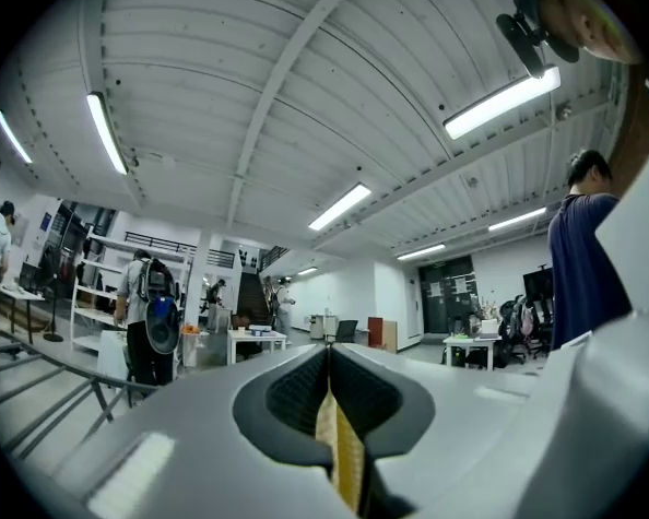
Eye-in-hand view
So how far away from us is the point at x=431, y=342 in this picture? Report lengths in meters. Use a full sentence.
Answer:
The point at x=431, y=342 is at a depth of 4.35 metres.
Does the gap between the lens and the point at x=427, y=234 exceed 2.4 metres? Reply YES or NO.
Answer:
YES
From where this photo was taken, how far away is the point at x=379, y=262? Report lengths in meters. Use a full sentence.
Answer:
The distance from the camera to the point at x=379, y=262 is 4.23 metres.
please estimate depth for the point at x=389, y=344
Report lengths in meters. Use a full sentence.
Answer:
From where the picture was taken, the point at x=389, y=344 is about 3.42 metres away.
